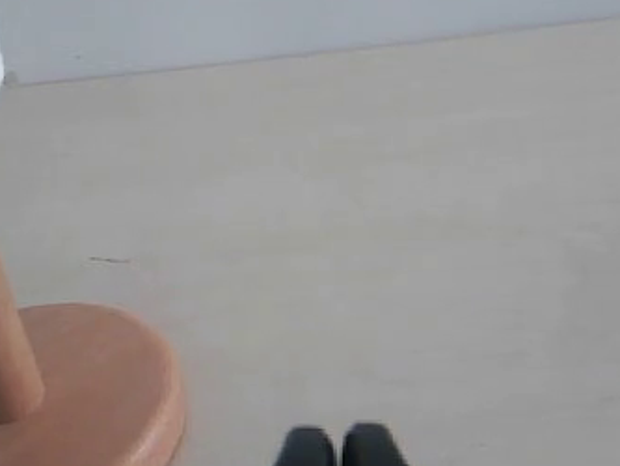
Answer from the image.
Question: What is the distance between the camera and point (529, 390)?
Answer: 36.6 centimeters

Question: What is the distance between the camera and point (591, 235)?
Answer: 44.7 centimeters

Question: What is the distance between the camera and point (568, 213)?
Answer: 46.7 centimeters

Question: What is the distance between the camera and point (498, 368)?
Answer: 37.9 centimeters

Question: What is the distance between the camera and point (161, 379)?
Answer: 36.9 centimeters

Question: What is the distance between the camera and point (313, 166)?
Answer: 53.8 centimeters

